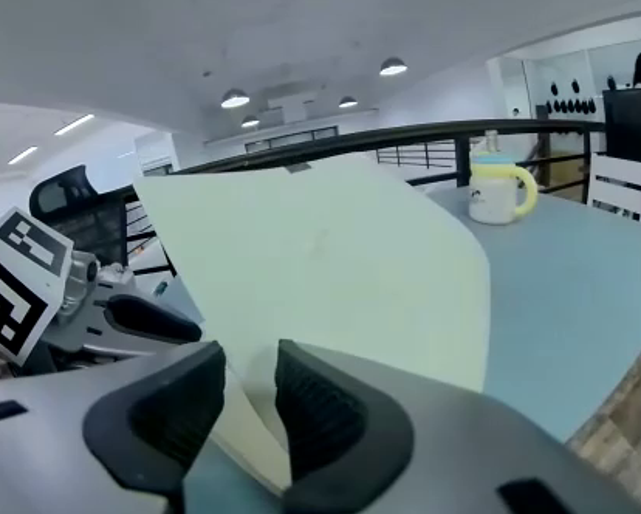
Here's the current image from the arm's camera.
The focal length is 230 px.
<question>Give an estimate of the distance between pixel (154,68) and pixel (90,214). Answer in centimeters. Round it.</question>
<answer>Around 361cm.</answer>
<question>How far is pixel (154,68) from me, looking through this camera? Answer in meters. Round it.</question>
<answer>Somewhere near 2.30m.</answer>
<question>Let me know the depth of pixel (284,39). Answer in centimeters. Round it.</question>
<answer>Pixel (284,39) sits about 304cm away.</answer>
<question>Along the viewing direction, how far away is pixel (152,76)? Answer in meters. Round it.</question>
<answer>It's about 2.38m away.</answer>
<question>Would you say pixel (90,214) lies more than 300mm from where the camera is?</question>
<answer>Yes</answer>
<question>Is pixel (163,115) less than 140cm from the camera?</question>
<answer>No</answer>
